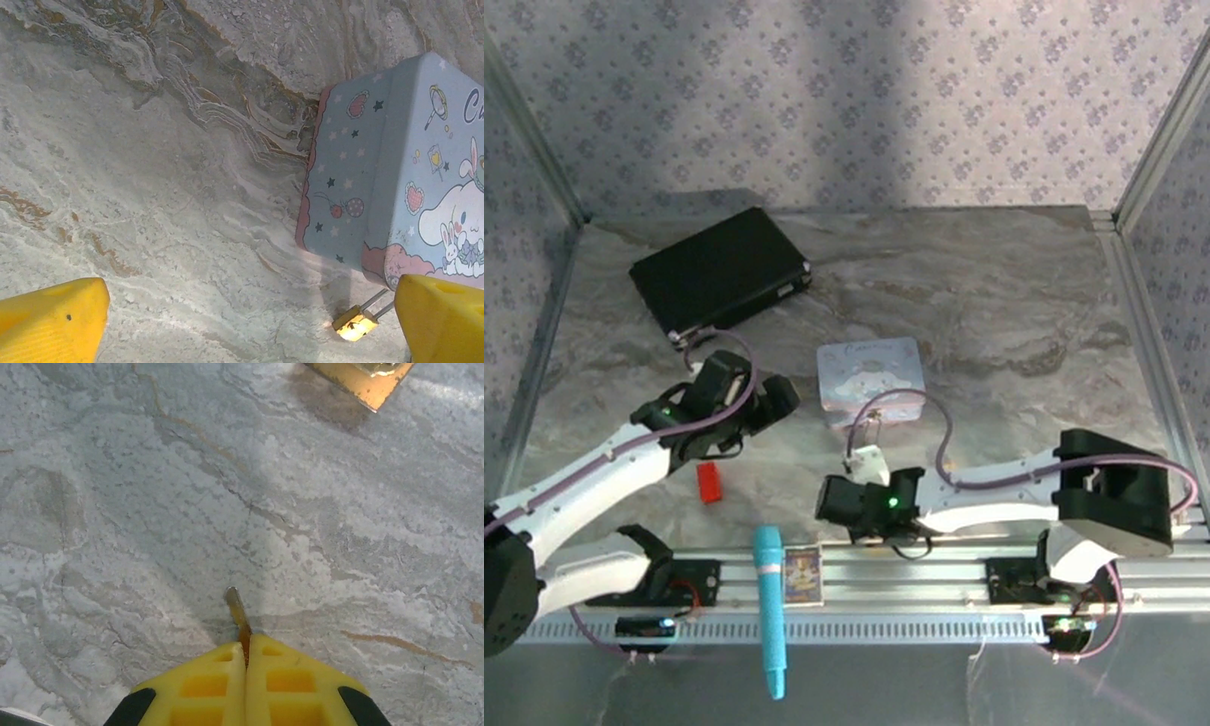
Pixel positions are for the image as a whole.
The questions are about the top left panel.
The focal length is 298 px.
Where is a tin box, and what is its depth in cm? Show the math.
Position in the image: (378, 167)
Endpoints: (389, 69), (389, 287)
Size in the image = 287 - 69 = 218 px
True size: about 12.0 cm
Distance = focal length * true size / size in the image = 298 * 12.0 / 218 = 16.4 cm
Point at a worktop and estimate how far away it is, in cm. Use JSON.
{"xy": [151, 189], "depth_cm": 16.2}
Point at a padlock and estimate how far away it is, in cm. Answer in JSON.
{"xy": [356, 323], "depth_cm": 22.5}
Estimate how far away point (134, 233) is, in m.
0.16
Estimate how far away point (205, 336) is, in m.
0.18
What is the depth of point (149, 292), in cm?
16.5
